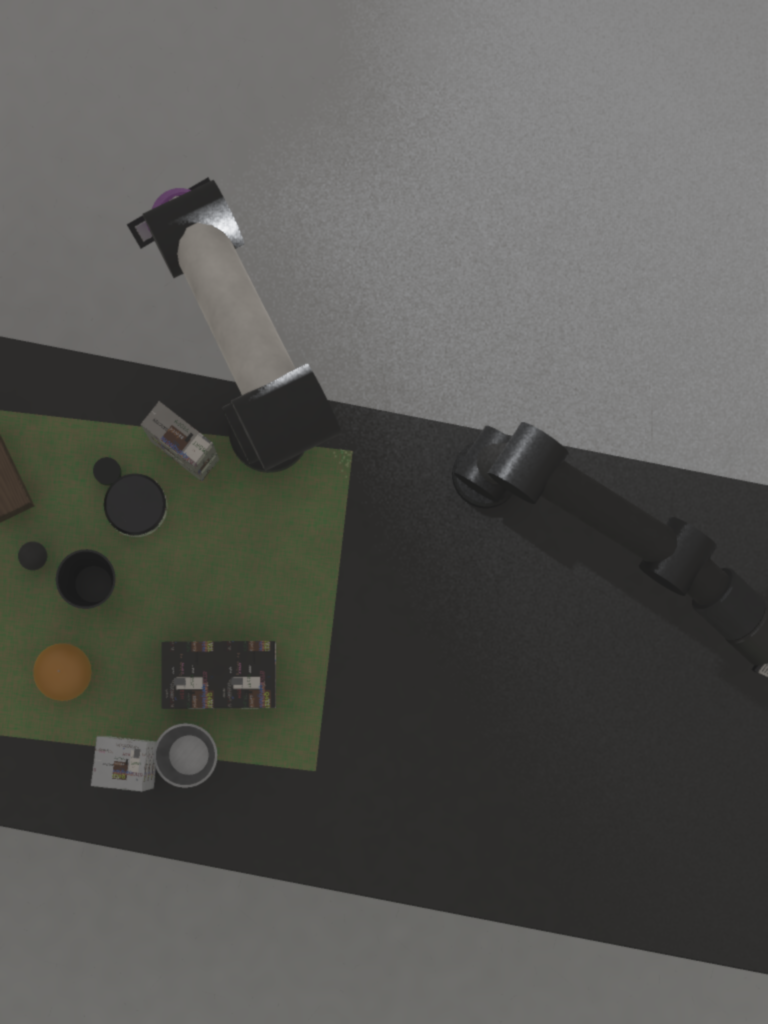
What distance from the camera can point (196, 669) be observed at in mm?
3115

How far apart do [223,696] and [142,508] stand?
0.28m

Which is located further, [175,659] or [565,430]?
[565,430]

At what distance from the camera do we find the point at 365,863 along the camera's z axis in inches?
124.41

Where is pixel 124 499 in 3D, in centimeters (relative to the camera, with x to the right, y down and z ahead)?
(-35.3, -1.7, 316.6)

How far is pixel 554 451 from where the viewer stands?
2865 mm

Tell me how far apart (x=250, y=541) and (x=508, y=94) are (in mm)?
1246

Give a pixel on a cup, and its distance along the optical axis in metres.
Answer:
(85, 579), 3.185 metres

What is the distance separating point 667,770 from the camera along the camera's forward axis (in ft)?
10.44

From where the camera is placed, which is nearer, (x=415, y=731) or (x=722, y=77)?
(x=415, y=731)

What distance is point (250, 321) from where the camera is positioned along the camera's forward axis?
2563mm

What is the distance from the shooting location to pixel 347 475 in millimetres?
3211

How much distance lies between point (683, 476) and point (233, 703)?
69.7cm

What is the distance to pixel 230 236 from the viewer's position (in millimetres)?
2684

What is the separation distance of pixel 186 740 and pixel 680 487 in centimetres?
76.4

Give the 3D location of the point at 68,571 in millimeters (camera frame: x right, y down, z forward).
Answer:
(-425, 80, 3130)

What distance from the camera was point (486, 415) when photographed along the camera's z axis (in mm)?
4032
